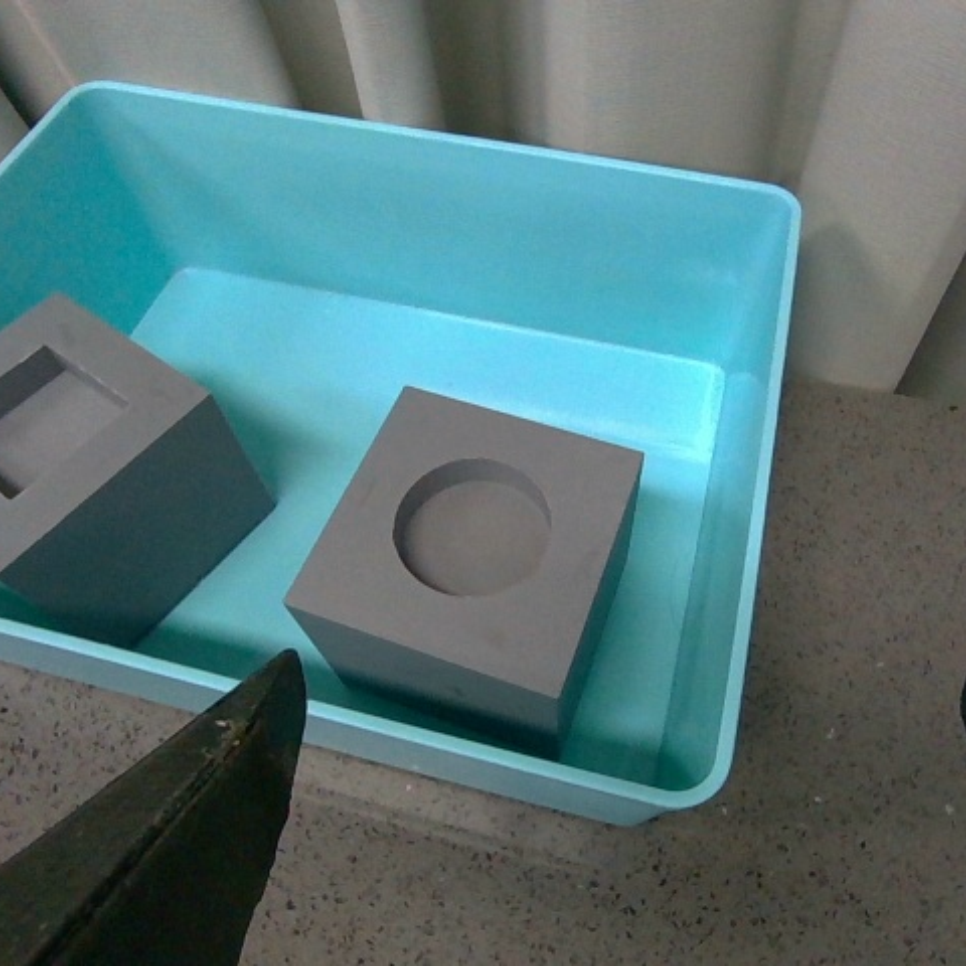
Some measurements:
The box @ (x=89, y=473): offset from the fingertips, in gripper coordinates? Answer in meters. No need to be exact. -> You'd move 0.16 meters left, 0.06 meters down and 0.16 meters forward.
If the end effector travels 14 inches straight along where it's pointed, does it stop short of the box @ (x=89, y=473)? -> Nope
